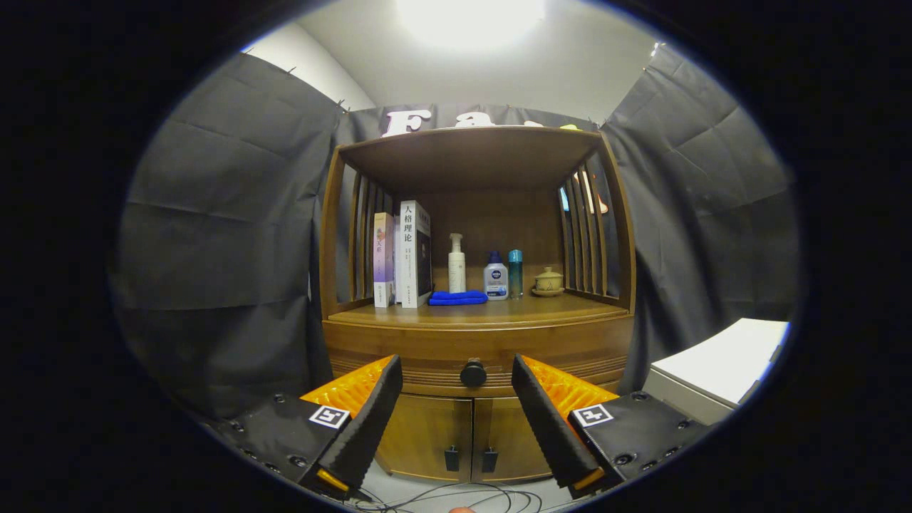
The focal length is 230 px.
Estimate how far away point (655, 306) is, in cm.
85.5
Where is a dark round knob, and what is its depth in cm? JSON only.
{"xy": [473, 376], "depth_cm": 27.8}
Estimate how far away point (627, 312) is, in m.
0.313
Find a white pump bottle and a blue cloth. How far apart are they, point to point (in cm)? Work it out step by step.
White pump bottle: pixel (457, 257), depth ≈ 58.7 cm
Blue cloth: pixel (442, 298), depth ≈ 51.5 cm
Difference in the image plane ≈ 11.2 cm
Depth difference = 58.7 − 51.5 = 7.2 cm
Straight-line distance = √(difference in the image plane² + depth difference²) = √(11.2² + 7.2²) = 13.3 cm
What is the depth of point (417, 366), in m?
0.327
